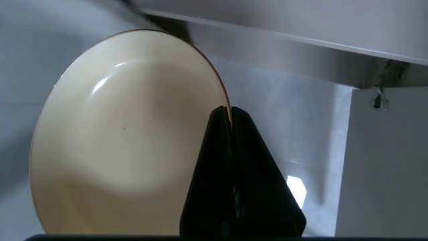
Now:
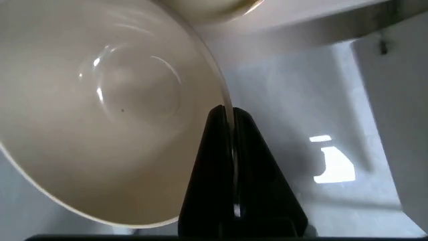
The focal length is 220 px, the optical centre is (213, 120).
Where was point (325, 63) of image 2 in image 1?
[324, 99]
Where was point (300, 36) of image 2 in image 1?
[315, 66]
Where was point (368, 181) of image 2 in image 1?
[316, 212]
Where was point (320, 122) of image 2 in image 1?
[299, 146]
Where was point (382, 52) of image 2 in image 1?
[375, 106]
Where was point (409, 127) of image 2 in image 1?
[370, 174]
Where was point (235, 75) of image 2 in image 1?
[244, 76]
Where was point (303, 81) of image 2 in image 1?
[300, 106]
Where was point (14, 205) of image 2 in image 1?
out of view
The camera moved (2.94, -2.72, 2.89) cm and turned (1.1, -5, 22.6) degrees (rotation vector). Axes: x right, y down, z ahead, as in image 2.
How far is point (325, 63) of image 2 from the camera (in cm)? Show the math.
Same point in image 1: (324, 99)
Lens distortion: small
Without the rotation = (324, 99) rotated by (-1.1, 5, -22.6) degrees = (331, 56)
Parallax in y = 56 − 63 = -7 px, too small to triangulate
Depth ≈ 54.4 cm
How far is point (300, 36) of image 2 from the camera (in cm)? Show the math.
Same point in image 1: (315, 66)
Lens distortion: small
Without the rotation = (315, 66) rotated by (-1.1, 5, -22.6) degrees = (309, 28)
Parallax in x = 309 − 300 = 9 px, too small to triangulate
Depth ≈ 43.1 cm
